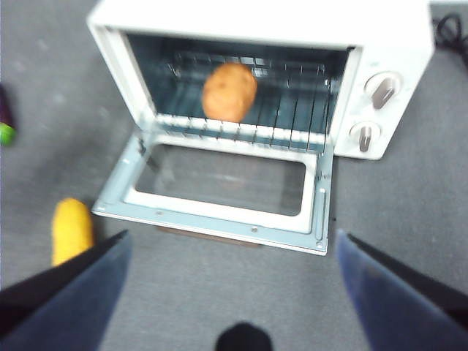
**Question:** If image x increased to the left instead, would the x of the oven at pixel <227, 172> minus the x of the yellow vegetable at pixel <72, 226> be positive or negative?
**Answer:** negative

**Question:** Going from the top of the image toward the bottom, which do you get to later: the yellow vegetable at pixel <72, 226> or the oven at pixel <227, 172>?
**Answer:** the yellow vegetable

**Question:** In a 1x2 grid whose cells are indexed by increasing x, which cell contains the yellow vegetable at pixel <72, 226>, column 0 or column 1?
**Answer:** column 0

